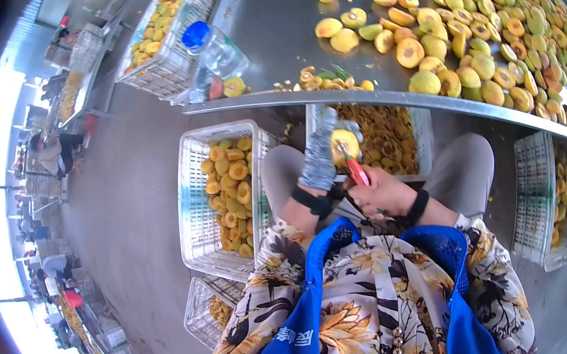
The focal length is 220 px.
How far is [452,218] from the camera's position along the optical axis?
25.3cm

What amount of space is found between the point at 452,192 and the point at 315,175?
30.1 centimetres

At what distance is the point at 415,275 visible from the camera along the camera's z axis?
0.717ft

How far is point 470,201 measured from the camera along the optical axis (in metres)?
0.33

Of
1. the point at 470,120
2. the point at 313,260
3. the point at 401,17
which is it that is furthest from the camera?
the point at 470,120

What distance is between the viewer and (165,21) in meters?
0.56

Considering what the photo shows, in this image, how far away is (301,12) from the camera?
50.8 cm

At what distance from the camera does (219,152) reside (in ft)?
2.80

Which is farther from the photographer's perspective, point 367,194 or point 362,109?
point 362,109

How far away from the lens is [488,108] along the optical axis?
0.947 ft

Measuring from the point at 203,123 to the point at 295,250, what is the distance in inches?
38.33

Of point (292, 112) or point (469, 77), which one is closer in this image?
point (469, 77)

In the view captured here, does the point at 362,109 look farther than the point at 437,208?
Yes

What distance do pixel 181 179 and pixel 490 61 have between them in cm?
102.4

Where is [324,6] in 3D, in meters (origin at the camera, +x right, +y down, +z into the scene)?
(0.109, -0.515, 0.500)

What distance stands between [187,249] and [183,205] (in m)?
0.17

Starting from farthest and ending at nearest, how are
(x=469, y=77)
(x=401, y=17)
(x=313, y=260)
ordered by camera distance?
(x=401, y=17) → (x=469, y=77) → (x=313, y=260)

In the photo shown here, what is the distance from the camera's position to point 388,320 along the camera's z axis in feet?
0.57

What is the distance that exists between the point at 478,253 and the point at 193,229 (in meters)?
0.89

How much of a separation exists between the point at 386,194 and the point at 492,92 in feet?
1.19

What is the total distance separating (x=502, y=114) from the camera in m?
0.27

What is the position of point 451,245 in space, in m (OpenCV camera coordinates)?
(0.241, 0.101, 0.236)

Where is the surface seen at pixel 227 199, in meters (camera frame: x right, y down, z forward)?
(-0.215, 0.085, 0.817)
